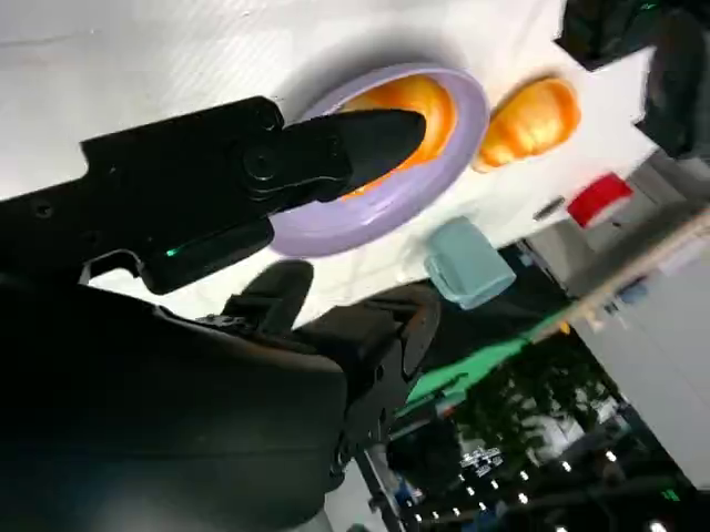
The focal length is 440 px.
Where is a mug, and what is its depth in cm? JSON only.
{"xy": [469, 274], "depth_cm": 51.8}
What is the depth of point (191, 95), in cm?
22.3
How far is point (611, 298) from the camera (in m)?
2.15
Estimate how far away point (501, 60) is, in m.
0.32
